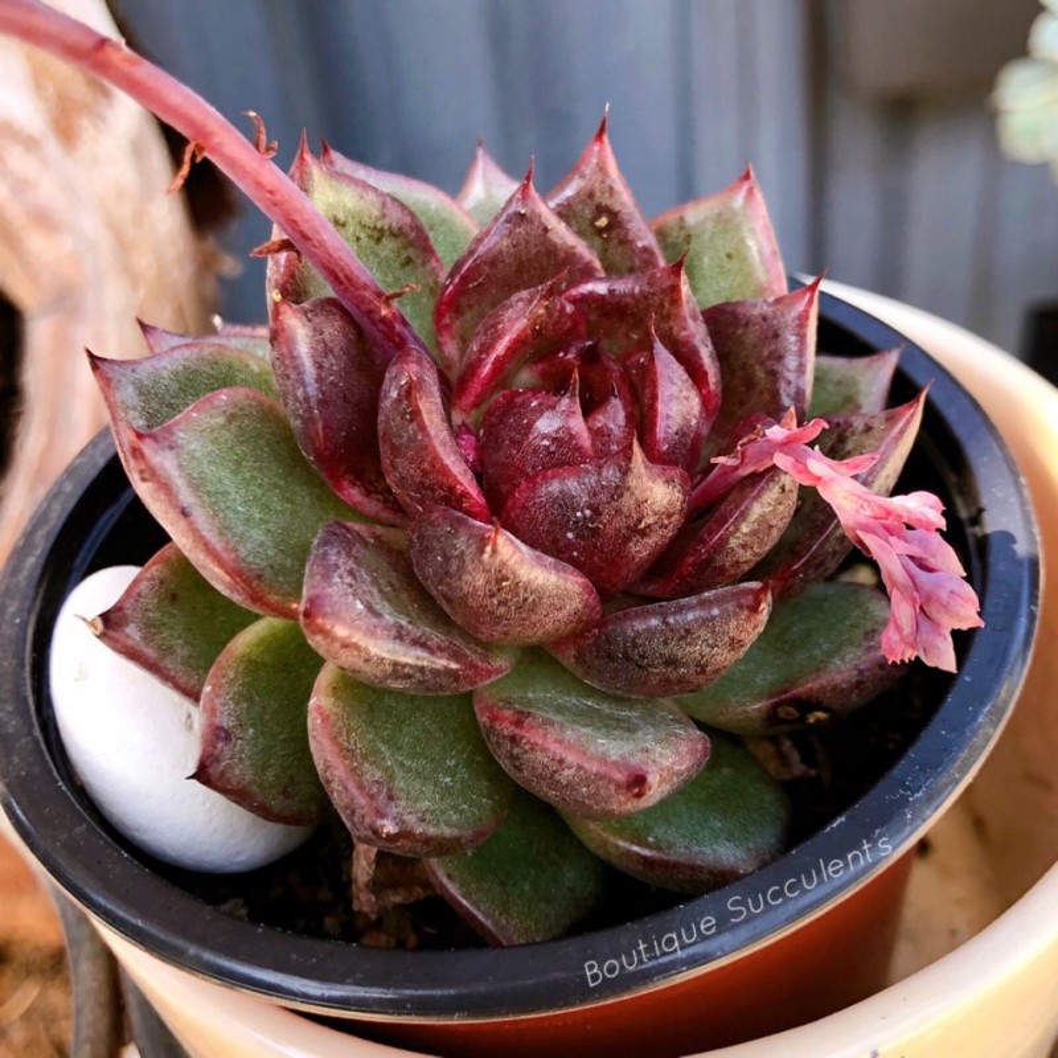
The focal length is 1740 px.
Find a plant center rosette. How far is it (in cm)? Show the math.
Position in the image: (521, 538)
Endpoints: (138, 492), (958, 571)
Apparent span = sqrt((958 - 138)**2 + (571 - 492)**2) = 824 px
True span ~ 9.5 cm
Distance = focal length * true span / apparent span = 1740 * 9.5 / 824 = 20.1 cm
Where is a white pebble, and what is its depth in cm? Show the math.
Position in the image: (146, 749)
Endpoints: (58, 616), (228, 870)
Apparent span = sqrt((228 - 58)**2 + (870 - 616)**2) = 306 px
True span ~ 3.8 cm
Distance = focal length * true span / apparent span = 1740 * 3.8 / 306 = 21.6 cm
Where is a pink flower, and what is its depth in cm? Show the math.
Position in the image: (872, 533)
Endpoints: (755, 427), (980, 626)
Apparent span = sqrt((980 - 755)**2 + (626 - 427)**2) = 300 px
True span ~ 3.2 cm
Distance = focal length * true span / apparent span = 1740 * 3.2 / 300 = 18.6 cm
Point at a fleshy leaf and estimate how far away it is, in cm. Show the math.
Position in the image: (585, 739)
Endpoints: (474, 702), (693, 774)
Apparent span = sqrt((693 - 474)**2 + (774 - 702)**2) = 231 px
True span ~ 2.5 cm
Distance = focal length * true span / apparent span = 1740 * 2.5 / 231 = 18.8 cm
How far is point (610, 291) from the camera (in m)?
0.208
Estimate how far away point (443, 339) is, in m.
0.218
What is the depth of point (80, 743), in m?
0.213
